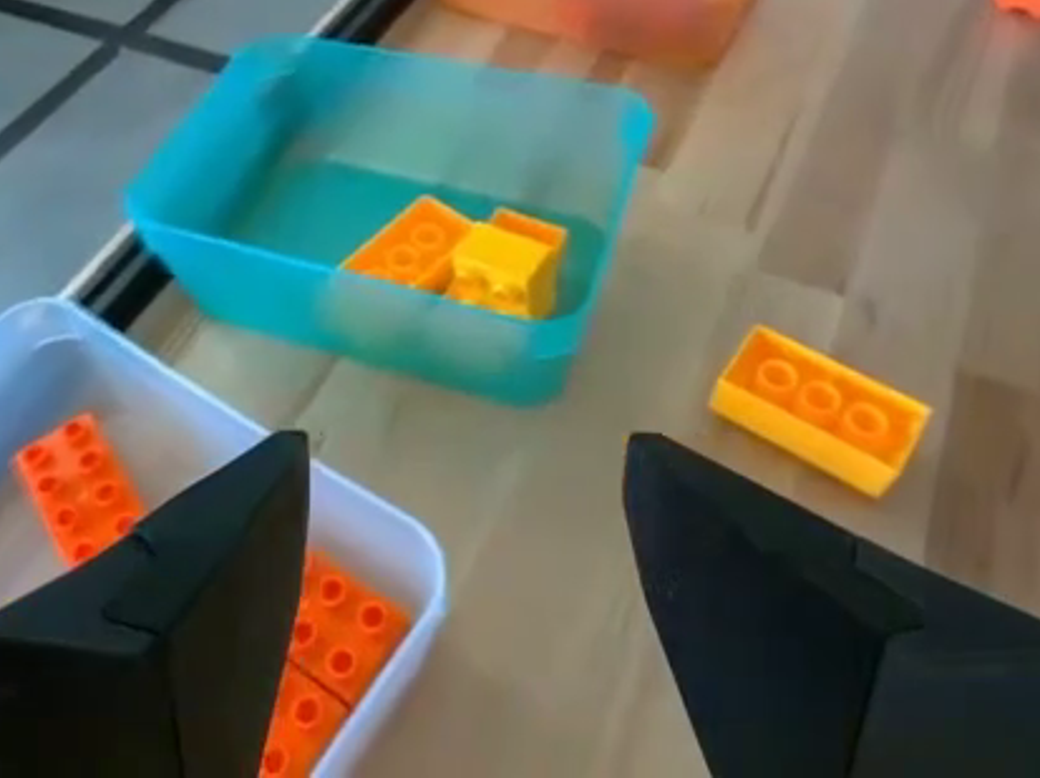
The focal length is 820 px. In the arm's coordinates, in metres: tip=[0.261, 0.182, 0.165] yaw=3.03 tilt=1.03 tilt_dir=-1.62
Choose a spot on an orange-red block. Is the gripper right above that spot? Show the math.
Orange-red block: at (353, 628)
Spot straight below the gripper: (504, 760)
Gap right in the image ≈ -0.043 m
Gap up in the image ≈ 0.034 m
Image right, in the arm's axes = (cos(yaw), sin(yaw)) = (cos(3.03), sin(3.03)) = (-0.994, 0.111)
Image up, in the arm's axes = (-sin(yaw), cos(yaw)) = (-0.111, -0.994)
Move = gap right × image right + gap up × image up = -0.043 × (-0.994, 0.111) + 0.034 × (-0.111, -0.994) = (0.039, -0.039) m
Target = tip + move = (0.261, 0.182) + (0.039, -0.039) = (0.300, 0.143) m
Distance to move = √(0.039² + (-0.039)²) = 0.055 m
Lined up (within 0.02 m)? 0.055 ≥ 0.02, so no
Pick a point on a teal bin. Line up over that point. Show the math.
Teal bin: at (336, 127)
Spot straight below the gripper: (504, 760)
Gap right in the image ≈ -0.062 m
Gap up in the image ≈ 0.283 m
Image right, in the arm's axes = (cos(yaw), sin(yaw)) = (cos(3.03), sin(3.03)) = (-0.994, 0.111)
Image up, in the arm's axes = (-sin(yaw), cos(yaw)) = (-0.111, -0.994)
Move = gap right × image right + gap up × image up = -0.062 × (-0.994, 0.111) + 0.283 × (-0.111, -0.994) = (0.030, -0.288) m
Target = tip + move = (0.261, 0.182) + (0.030, -0.288) = (0.291, -0.106) m
Distance to move = √(0.030² + (-0.288)²) = 0.290 m
Lined up before moving (within 0.02 m)? 0.290 ≥ 0.02, so no
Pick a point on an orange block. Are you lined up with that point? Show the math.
Orange block: at (66, 467)
Spot straight below the gripper: (504, 760)
Gap right in the image ≈ -0.154 m
Gap up in the image ≈ 0.096 m
Image right, in the arm's axes = (cos(yaw), sin(yaw)) = (cos(3.03), sin(3.03)) = (-0.994, 0.111)
Image up, in the arm's axes = (-sin(yaw), cos(yaw)) = (-0.111, -0.994)
Move = gap right × image right + gap up × image up = -0.154 × (-0.994, 0.111) + 0.096 × (-0.111, -0.994) = (0.142, -0.113) m
Target = tip + move = (0.261, 0.182) + (0.142, -0.113) = (0.403, 0.069) m
Distance to move = √(0.142² + (-0.113)²) = 0.181 m
Lined up (within 0.02 m)? 0.181 ≥ 0.02, so no
